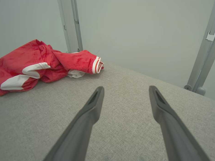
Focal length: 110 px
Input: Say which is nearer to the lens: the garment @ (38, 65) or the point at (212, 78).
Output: The closer one is the garment @ (38, 65).
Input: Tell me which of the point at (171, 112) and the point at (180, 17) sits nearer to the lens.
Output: That would be the point at (171, 112).
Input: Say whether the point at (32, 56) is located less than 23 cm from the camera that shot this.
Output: No.
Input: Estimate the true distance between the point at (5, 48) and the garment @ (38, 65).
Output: My estimate is 65.4 cm.
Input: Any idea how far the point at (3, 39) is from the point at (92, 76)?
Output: Just about 71.8 cm.
